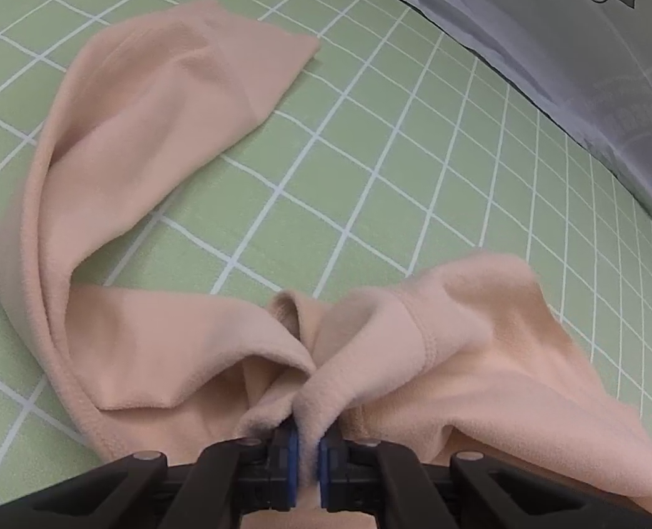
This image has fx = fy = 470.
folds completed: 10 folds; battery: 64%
**Question:** How far away does pixel (429,0) sit from the point where this was shot in cm?
**Answer:** approximately 39.0 centimetres

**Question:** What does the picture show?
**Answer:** A black robotic gripper pinches a bunched-up piece of soft peach fabric on a green surface with a white grid pattern.

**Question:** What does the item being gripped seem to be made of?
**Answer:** Soft fleece fabric

**Question:** So how much further back is pixel (173,44) than the soft peach fleece garment @ (109,158), then in cm?
**Answer:** approximately 3.8 centimetres

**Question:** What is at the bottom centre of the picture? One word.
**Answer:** Gripper

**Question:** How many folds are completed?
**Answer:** 10 folds

